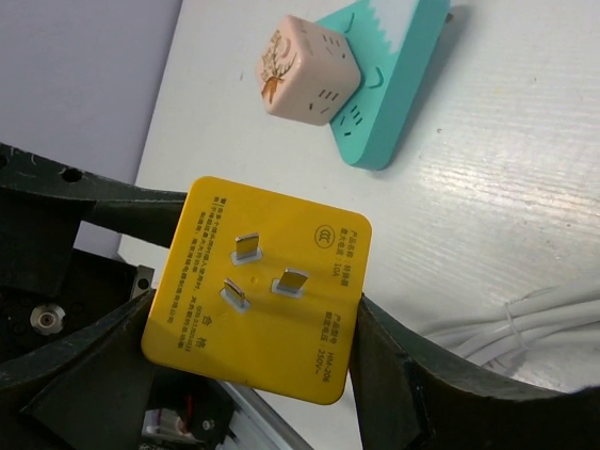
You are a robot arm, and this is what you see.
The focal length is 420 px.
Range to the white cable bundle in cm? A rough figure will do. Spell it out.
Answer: twenty-one centimetres
